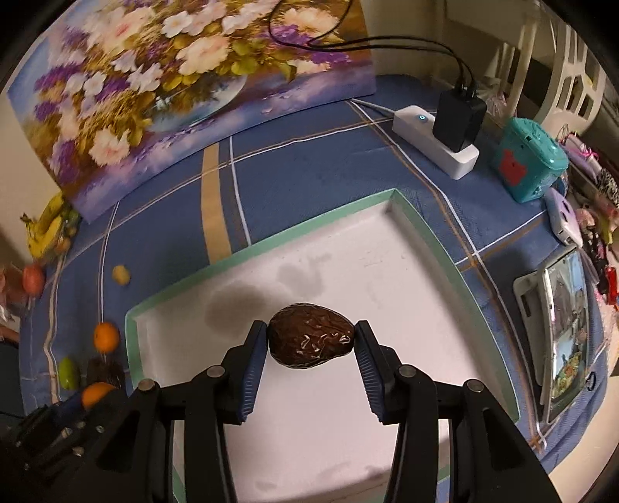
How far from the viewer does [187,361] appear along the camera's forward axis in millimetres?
185

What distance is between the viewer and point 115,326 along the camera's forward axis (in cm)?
21.3

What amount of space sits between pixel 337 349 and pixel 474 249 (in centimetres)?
17.2

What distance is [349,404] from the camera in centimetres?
15.4

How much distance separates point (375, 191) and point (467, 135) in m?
0.124

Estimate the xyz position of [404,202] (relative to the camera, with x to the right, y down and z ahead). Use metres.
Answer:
(0.082, -0.054, 0.185)

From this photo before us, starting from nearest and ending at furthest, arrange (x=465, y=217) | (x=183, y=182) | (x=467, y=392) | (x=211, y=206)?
(x=467, y=392)
(x=465, y=217)
(x=211, y=206)
(x=183, y=182)

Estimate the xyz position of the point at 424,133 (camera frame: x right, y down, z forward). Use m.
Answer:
(0.135, -0.154, 0.221)

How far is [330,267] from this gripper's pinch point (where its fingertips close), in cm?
8.2

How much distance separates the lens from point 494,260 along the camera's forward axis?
0.580 ft

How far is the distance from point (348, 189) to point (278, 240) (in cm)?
9.3

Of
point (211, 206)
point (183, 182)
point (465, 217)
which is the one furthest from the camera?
point (183, 182)

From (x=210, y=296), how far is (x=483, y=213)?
288 millimetres

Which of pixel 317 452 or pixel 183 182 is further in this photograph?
pixel 183 182

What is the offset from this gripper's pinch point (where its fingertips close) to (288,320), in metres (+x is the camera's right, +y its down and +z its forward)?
(-0.011, -0.010, -0.018)

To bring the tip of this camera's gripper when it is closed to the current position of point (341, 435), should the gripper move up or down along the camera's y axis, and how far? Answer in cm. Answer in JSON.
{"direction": "down", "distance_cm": 9.2}

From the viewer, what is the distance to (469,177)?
22.0 centimetres

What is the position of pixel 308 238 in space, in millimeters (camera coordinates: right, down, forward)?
(0, -24, 206)

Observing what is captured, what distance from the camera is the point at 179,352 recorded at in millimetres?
189

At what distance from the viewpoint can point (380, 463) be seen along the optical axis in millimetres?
129

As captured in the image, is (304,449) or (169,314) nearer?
(304,449)

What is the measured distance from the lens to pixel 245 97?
0.881ft

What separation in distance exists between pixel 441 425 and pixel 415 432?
0.141 metres

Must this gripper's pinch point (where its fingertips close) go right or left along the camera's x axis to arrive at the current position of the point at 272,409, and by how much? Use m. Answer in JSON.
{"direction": "left", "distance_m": 0.029}

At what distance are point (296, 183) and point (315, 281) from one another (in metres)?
0.111

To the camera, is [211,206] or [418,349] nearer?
[418,349]

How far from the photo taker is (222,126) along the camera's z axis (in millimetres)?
293
